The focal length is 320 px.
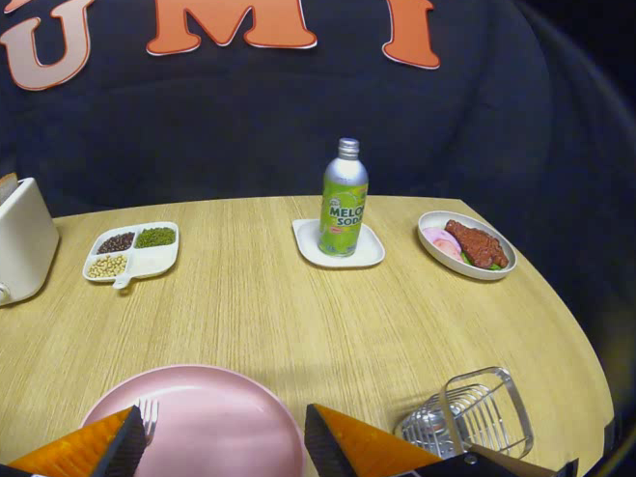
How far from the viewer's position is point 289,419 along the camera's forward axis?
0.224m

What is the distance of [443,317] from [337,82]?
0.551 metres

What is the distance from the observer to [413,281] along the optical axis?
1.488 feet

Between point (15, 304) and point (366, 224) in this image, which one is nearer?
point (15, 304)

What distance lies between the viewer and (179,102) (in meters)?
0.569

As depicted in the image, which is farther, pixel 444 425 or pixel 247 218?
pixel 247 218

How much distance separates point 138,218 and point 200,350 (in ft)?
1.295

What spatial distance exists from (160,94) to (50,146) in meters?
0.323

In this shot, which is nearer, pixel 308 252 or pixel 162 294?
pixel 162 294

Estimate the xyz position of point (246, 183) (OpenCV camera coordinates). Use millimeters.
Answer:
(-158, -148, 713)

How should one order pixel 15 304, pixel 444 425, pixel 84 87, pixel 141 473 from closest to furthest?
pixel 141 473, pixel 444 425, pixel 15 304, pixel 84 87

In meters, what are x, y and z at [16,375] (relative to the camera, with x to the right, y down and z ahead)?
(-0.339, 0.174, 0.205)

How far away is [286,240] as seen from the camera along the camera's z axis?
521 millimetres

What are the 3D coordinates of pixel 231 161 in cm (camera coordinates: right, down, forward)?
(-18.3, -20.2, 67.4)

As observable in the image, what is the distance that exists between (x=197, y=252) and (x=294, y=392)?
0.300m

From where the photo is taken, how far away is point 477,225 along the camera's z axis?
586 mm

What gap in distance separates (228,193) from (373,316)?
49.1 cm

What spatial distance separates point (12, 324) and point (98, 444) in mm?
397

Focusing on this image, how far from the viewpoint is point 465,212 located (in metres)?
0.707

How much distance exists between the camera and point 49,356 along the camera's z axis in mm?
245

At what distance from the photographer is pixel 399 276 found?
462 mm

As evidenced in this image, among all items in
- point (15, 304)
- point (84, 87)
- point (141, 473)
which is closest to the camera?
point (141, 473)

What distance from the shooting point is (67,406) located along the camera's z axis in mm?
198
